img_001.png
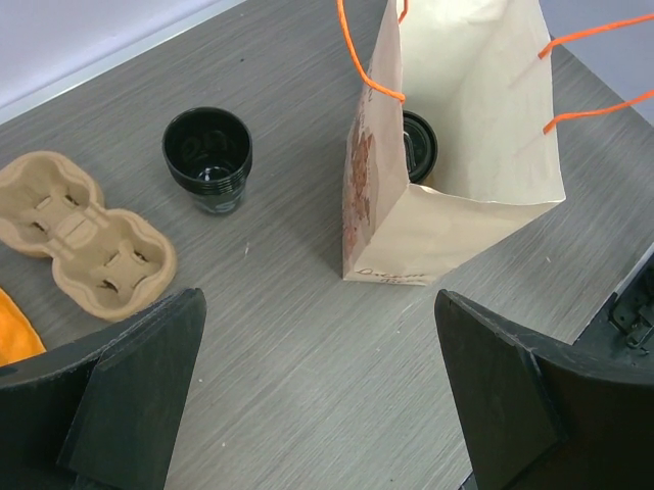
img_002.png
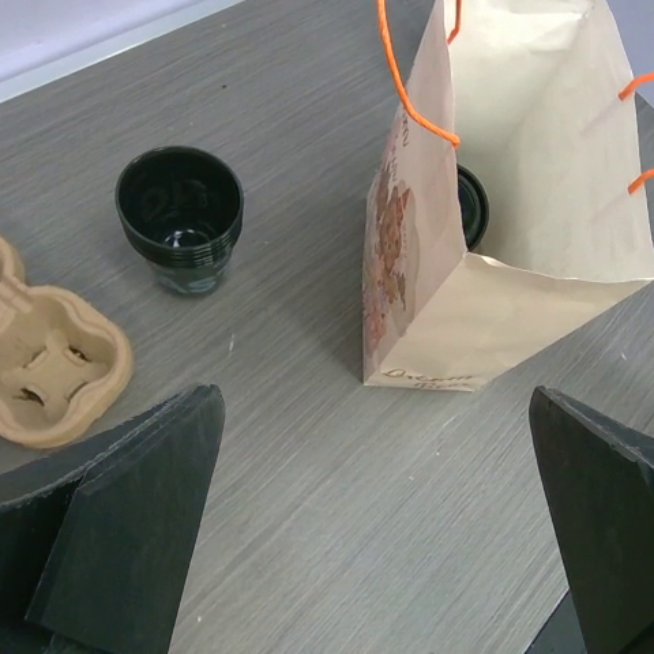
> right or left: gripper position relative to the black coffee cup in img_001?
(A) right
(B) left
A
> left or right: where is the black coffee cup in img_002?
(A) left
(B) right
A
